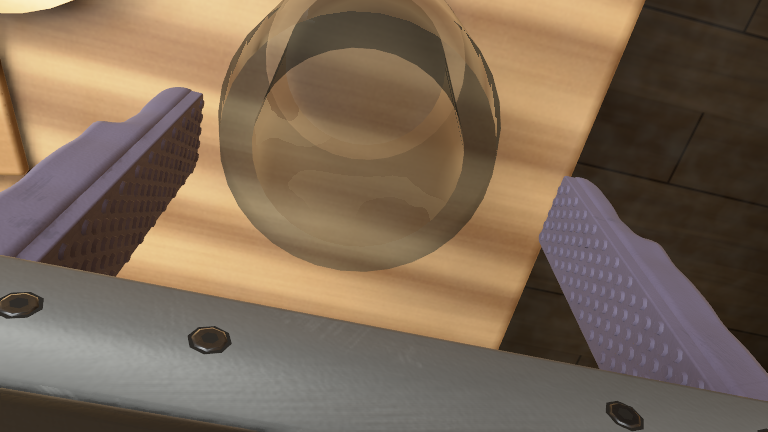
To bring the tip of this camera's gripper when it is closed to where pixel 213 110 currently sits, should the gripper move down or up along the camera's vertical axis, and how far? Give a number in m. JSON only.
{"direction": "up", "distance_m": 0.039}

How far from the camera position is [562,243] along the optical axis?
176 mm

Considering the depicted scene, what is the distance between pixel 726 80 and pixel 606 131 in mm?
210

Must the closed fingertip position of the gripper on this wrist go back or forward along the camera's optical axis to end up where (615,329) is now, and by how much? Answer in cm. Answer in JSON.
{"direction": "back", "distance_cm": 4.9}

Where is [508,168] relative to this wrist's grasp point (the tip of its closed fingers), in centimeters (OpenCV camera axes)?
(6.6, -1.1, 12.8)

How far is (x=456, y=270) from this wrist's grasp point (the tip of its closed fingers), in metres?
0.169

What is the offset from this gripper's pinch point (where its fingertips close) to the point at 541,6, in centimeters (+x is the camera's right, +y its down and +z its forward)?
(7.4, -8.3, 9.1)

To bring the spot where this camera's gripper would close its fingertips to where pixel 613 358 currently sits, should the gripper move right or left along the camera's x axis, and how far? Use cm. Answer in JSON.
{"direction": "right", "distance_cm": 5.3}

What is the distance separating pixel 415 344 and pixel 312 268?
269 millimetres

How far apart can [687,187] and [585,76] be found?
3.101ft

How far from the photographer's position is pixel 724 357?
0.110 m

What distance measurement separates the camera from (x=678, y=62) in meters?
1.007

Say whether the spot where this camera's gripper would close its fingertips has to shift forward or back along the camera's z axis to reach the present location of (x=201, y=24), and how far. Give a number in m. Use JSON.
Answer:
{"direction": "forward", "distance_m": 0.094}

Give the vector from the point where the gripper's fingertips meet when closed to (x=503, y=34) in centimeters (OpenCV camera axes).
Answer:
(5.7, -7.1, 9.7)

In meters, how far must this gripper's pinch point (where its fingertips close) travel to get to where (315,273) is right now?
0.169

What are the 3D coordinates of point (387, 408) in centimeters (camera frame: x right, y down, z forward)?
(0.0, 2.1, 6.5)

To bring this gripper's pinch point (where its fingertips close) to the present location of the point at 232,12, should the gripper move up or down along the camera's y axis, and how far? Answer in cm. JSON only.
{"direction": "up", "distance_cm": 8.0}

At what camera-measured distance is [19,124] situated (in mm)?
301

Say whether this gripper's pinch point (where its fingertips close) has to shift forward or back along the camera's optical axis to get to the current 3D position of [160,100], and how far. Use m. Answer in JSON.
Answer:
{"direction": "back", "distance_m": 0.026}

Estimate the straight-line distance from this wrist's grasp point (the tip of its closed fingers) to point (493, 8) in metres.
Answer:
0.133
